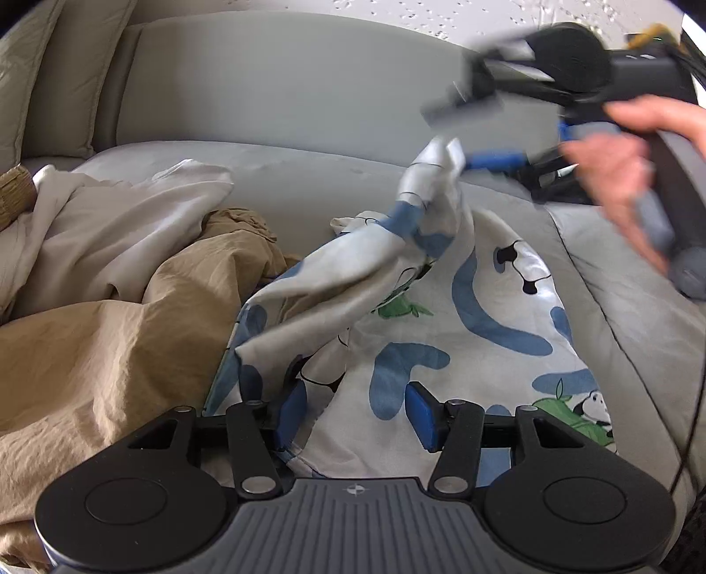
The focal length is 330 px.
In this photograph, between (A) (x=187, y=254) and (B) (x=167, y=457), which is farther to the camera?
(A) (x=187, y=254)

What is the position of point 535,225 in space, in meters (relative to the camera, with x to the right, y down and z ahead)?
(0.267, -0.127, 0.432)

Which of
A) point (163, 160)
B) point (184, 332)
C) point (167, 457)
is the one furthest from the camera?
point (163, 160)

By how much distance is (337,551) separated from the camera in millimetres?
41

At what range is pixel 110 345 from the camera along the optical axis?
9.5 cm

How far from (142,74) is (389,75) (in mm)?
452

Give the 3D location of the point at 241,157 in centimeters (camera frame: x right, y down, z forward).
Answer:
(-15.7, -20.4, 38.6)

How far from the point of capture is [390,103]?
45.2cm

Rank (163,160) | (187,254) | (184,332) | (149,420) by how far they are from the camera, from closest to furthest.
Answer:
(149,420), (184,332), (187,254), (163,160)

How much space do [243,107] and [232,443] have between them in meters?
0.540

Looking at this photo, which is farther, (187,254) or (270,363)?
(187,254)

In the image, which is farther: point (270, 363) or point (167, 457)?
point (270, 363)

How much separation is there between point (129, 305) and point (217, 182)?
15.5 cm

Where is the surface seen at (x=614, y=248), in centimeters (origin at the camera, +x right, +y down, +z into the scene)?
(39.4, -9.5, 38.6)

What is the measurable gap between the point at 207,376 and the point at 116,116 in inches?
24.76

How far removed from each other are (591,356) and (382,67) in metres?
0.507

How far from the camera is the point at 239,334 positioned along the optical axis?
12.3 centimetres

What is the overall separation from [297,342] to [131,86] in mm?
637

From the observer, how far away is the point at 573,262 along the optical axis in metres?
0.416

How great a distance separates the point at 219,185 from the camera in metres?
0.225

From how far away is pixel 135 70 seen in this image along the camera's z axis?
1.237 feet

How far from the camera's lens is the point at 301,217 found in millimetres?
308

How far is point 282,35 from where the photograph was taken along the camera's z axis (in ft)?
1.289
